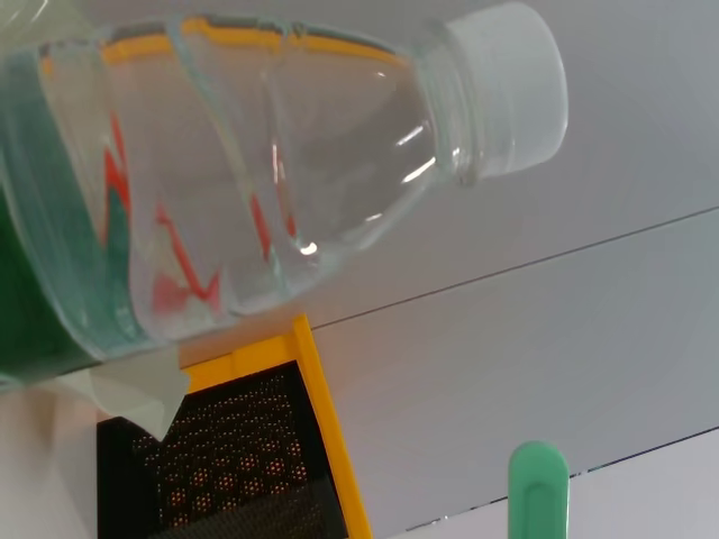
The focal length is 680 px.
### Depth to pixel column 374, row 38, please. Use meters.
0.386m

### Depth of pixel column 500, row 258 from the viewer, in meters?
0.545m

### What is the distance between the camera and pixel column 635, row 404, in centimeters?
76.0cm

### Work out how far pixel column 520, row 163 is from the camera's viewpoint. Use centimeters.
13.4cm

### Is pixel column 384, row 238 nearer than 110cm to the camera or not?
Yep

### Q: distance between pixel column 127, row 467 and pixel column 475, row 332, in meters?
0.343m

